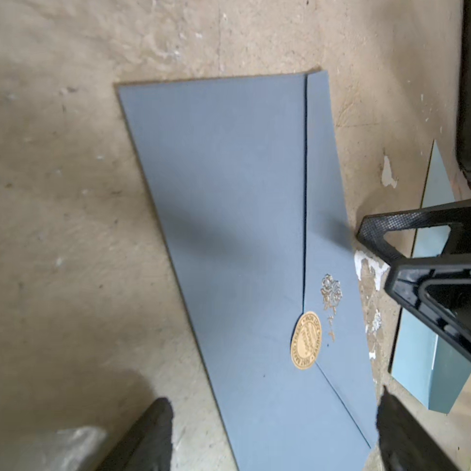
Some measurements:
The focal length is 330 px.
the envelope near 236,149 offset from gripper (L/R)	Left 1.6cm
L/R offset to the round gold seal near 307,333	Right 1.3cm
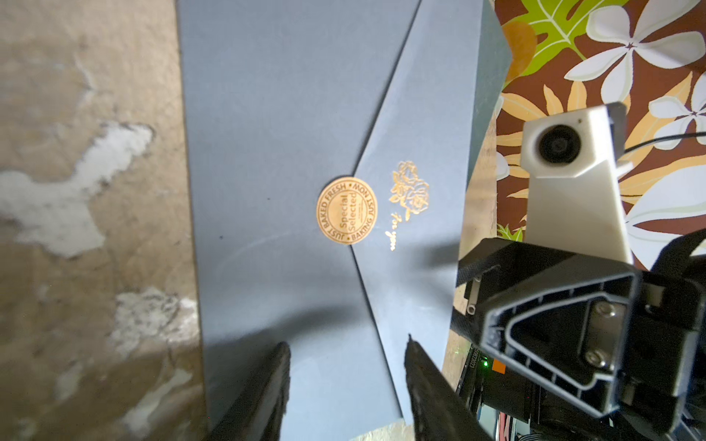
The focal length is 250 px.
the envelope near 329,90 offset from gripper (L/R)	Left 0.8cm
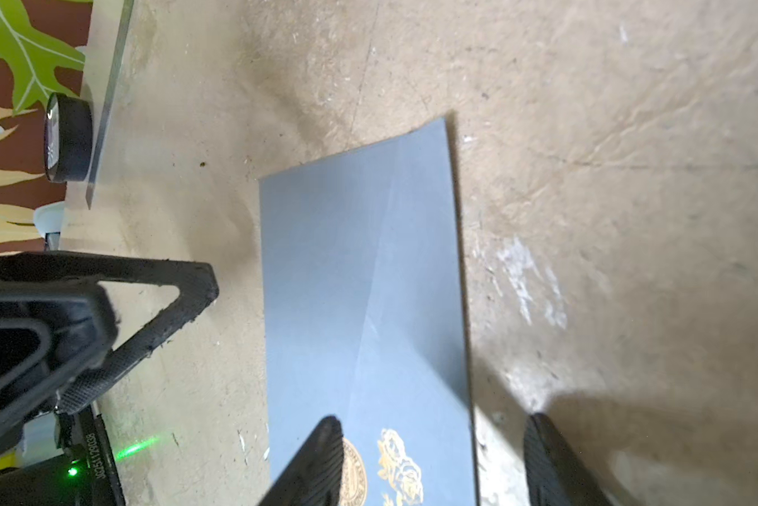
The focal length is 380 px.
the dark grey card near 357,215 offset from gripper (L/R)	Left 2.8cm
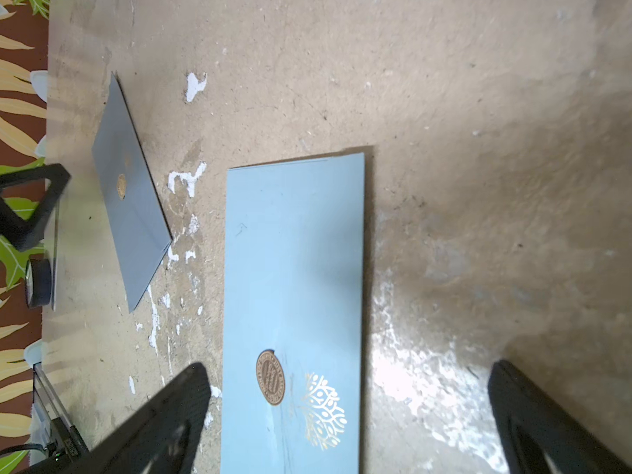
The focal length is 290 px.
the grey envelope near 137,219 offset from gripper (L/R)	Left 20.6cm
